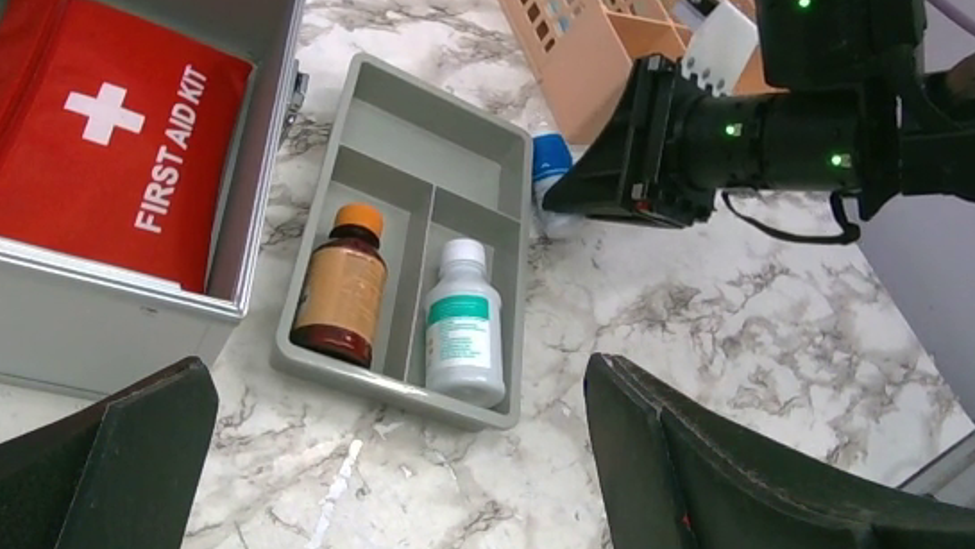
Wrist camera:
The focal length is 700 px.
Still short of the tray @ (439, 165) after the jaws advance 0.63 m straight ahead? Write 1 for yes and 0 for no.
0
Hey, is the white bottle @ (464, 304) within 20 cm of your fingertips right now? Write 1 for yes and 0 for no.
0
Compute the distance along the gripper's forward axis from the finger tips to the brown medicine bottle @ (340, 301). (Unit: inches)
about 5.7 in
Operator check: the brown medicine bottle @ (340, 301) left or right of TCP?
left
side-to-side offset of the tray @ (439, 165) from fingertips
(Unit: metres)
0.015 m to the right
